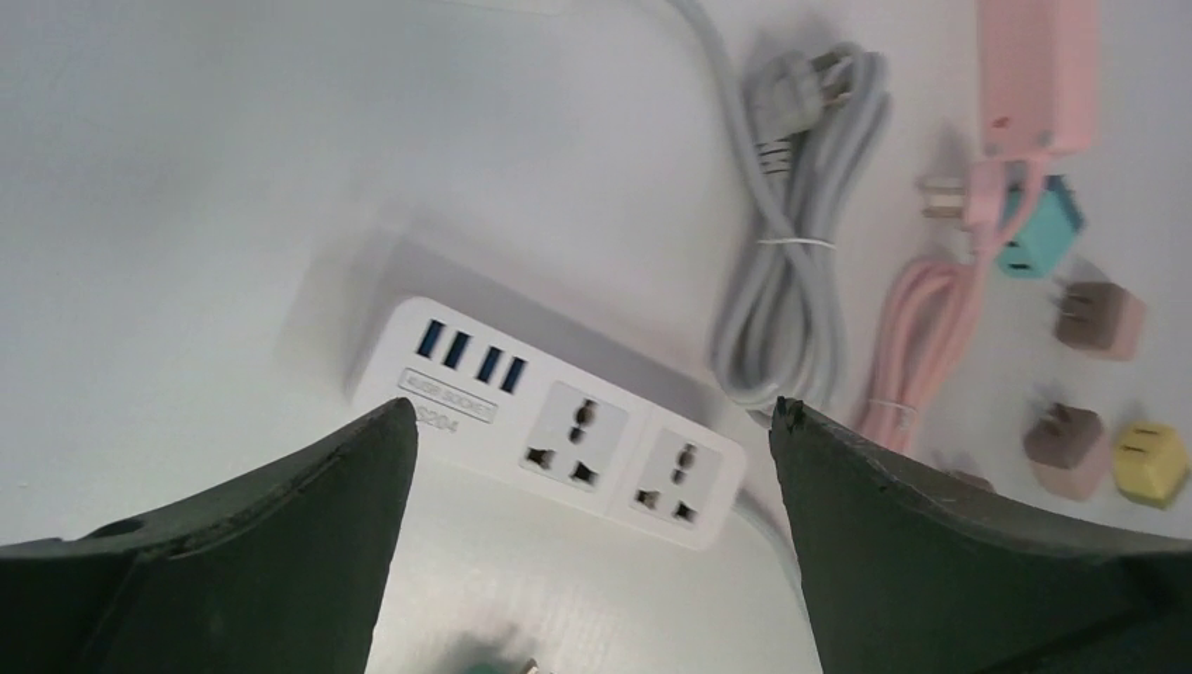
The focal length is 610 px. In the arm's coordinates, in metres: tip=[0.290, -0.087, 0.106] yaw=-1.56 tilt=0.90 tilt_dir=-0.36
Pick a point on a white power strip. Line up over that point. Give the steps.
White power strip: at (523, 417)
Going straight down, the gripper lands at: (512, 378)
Gap right in the picture ≈ 0.004 m
Gap up in the picture ≈ -0.014 m
Picture right, in the arm's axes = (cos(yaw), sin(yaw)) = (cos(-1.56), sin(-1.56)) = (0.011, -1.000)
Picture up, in the arm's axes = (-sin(yaw), cos(yaw)) = (1.000, 0.011)
Move = gap right · picture right + gap up · picture up = 0.004 · (0.011, -1.000) + (-0.014) · (1.000, 0.011) = (-0.014, -0.004) m
New position = tip + move = (0.290, -0.087) + (-0.014, -0.004) = (0.276, -0.091) m
Distance to move = √((-0.014)² + (-0.004)²) = 0.015 m
Lined up before moving (within 0.02 m)? 0.015 < 0.02, so yes
